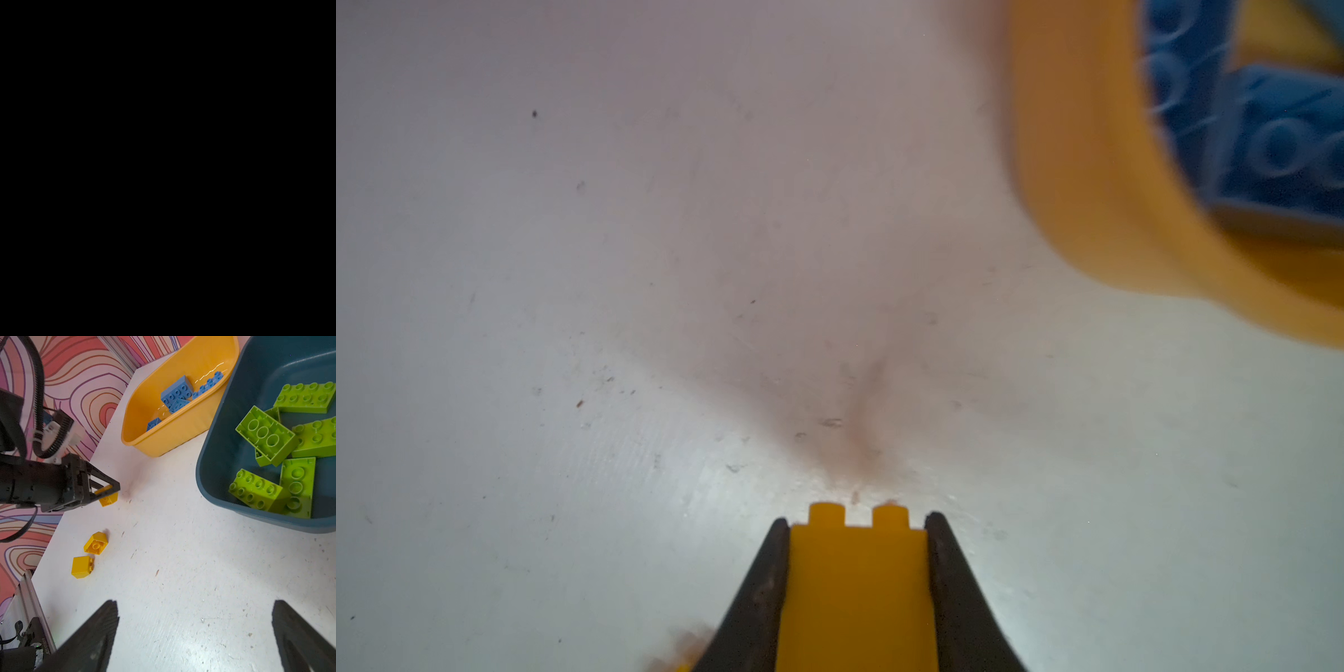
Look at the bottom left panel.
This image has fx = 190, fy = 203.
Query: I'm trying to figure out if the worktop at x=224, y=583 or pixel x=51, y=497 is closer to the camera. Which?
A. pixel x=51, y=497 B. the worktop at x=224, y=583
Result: B.
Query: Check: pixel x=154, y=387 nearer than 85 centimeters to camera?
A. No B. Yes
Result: B.
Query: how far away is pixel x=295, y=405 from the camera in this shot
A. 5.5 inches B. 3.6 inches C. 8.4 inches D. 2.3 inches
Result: C.
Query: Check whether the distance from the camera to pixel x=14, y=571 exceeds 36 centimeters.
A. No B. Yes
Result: B.
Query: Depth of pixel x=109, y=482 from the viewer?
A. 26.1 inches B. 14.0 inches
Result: B.
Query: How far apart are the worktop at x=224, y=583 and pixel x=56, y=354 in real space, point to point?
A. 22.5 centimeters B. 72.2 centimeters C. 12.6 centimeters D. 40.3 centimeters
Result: B.
